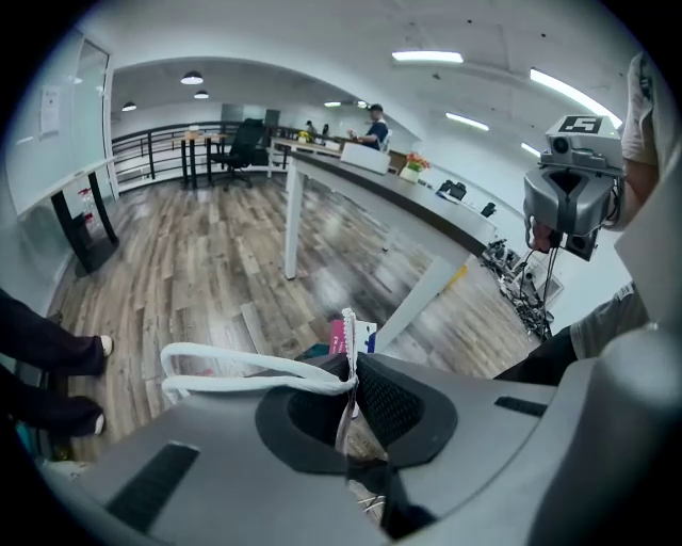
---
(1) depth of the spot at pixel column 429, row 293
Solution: 35.7 cm
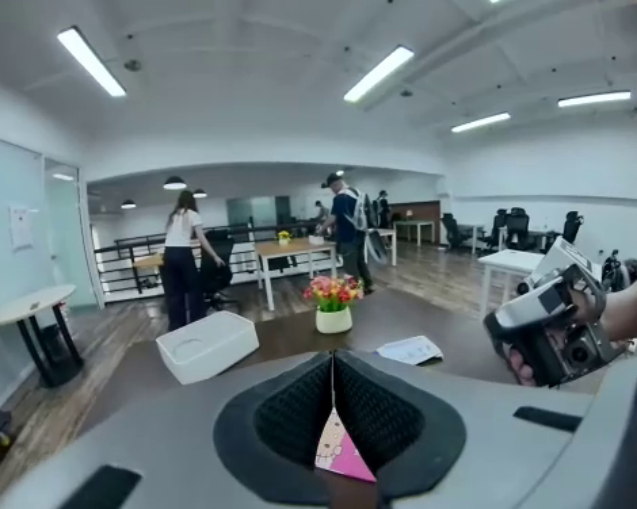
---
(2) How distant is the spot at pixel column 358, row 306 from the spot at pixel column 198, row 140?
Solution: 386.9 cm
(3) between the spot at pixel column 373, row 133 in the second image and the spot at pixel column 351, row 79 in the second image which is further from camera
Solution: the spot at pixel column 373, row 133 in the second image
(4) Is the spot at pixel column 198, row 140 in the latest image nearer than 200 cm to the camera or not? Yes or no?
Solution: no
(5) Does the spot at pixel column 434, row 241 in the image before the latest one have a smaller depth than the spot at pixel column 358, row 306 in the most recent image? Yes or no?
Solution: yes
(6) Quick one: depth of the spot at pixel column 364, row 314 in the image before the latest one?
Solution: 107.8 cm
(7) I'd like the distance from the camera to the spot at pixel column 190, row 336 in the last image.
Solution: 60.2 cm
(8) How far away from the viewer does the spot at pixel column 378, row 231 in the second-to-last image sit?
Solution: 212.0 cm
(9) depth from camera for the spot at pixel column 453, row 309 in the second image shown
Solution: 218.6 cm
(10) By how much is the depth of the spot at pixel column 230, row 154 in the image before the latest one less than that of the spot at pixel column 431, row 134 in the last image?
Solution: 297.4 cm
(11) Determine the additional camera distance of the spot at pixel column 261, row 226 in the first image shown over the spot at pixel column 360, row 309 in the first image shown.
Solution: 38.2 cm
